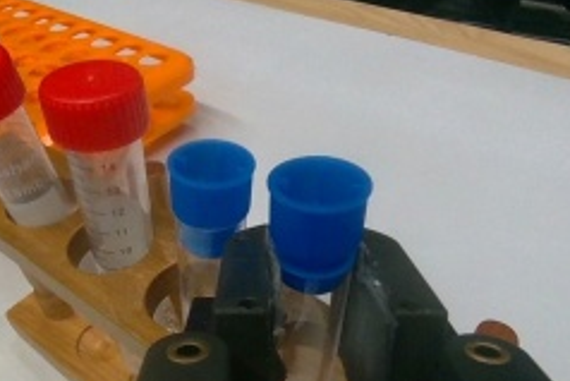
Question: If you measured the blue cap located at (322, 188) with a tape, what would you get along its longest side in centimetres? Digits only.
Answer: 1.9

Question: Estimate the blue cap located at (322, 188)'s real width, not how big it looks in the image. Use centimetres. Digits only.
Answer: 1.3

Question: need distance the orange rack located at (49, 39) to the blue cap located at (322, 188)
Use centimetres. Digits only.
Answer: 31.7

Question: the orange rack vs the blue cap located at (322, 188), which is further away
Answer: orange rack

